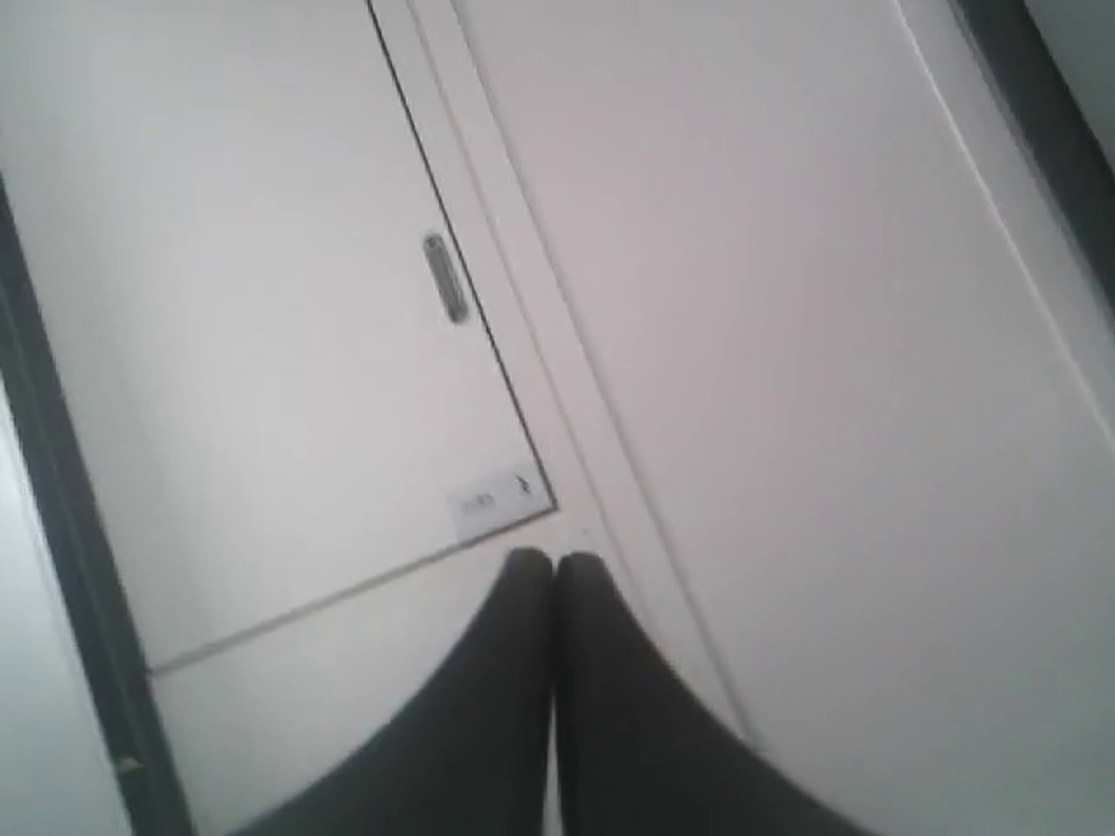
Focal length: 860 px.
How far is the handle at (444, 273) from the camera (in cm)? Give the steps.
Real span ~ 10.8 cm
Endpoints: (430, 234), (461, 320)
Apparent span = sqrt((461 - 430)**2 + (320 - 234)**2) = 91 px
Distance from the camera = focal length * real span / apparent span = 860 * 10.8 / 91 = 102.1 cm
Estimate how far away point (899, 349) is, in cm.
92.4
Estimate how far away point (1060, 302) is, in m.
0.902
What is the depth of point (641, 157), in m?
0.979
